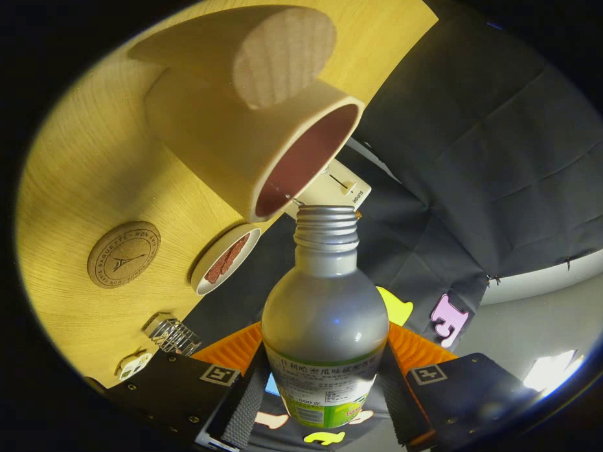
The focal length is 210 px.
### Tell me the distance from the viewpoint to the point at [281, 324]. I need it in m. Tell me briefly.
The distance between the lens and the point at [281, 324] is 0.084 meters.

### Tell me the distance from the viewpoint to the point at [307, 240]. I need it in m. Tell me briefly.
The distance between the lens and the point at [307, 240] is 0.090 meters.

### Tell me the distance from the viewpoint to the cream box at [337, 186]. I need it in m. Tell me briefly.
The distance between the lens and the cream box at [337, 186] is 0.426 meters.

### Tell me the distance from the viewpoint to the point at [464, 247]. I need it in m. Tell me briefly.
The distance between the lens and the point at [464, 247] is 0.958 meters.

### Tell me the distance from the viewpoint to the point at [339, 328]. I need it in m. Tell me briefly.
The distance between the lens and the point at [339, 328] is 0.076 meters.

